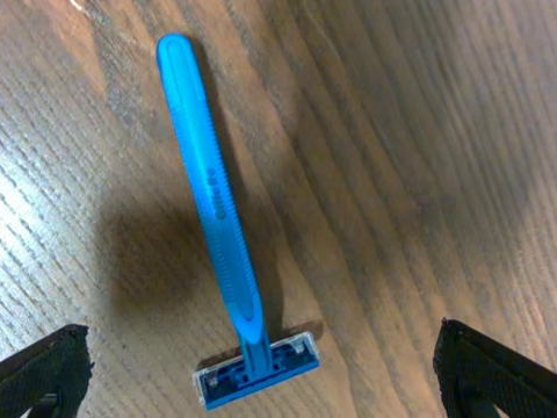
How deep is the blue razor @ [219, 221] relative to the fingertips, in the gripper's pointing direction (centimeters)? Counting only the direction the gripper points, the blue razor @ [219, 221] is ahead of the jaw tips by 2.6 centimeters.
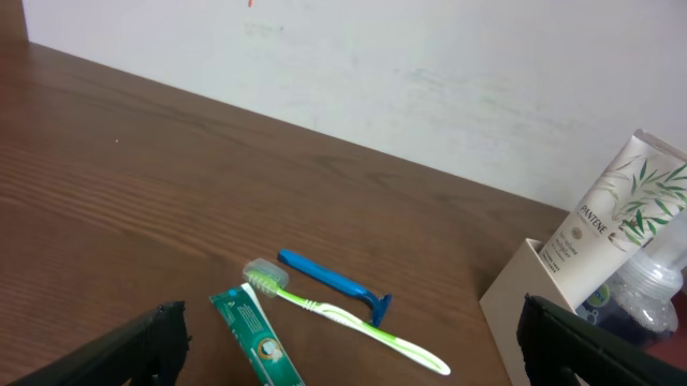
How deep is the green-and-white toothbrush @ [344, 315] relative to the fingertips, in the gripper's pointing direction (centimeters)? Counting only the direction the gripper points, the green-and-white toothbrush @ [344, 315] is ahead of the jaw tips by 14.7 centimeters.
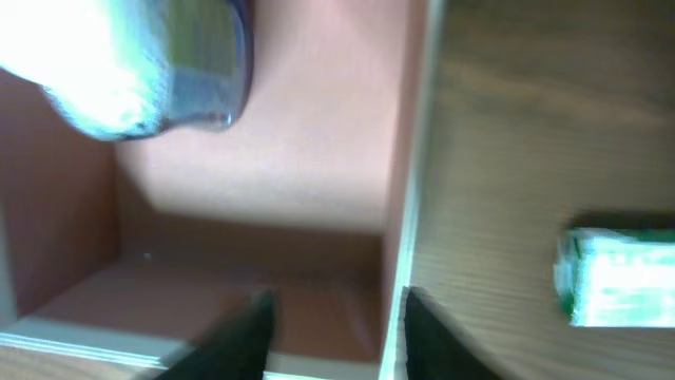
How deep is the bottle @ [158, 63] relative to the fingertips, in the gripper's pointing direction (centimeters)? Counting only the direction the gripper points, the bottle @ [158, 63] is ahead of the jaw tips by 5.2 centimeters.
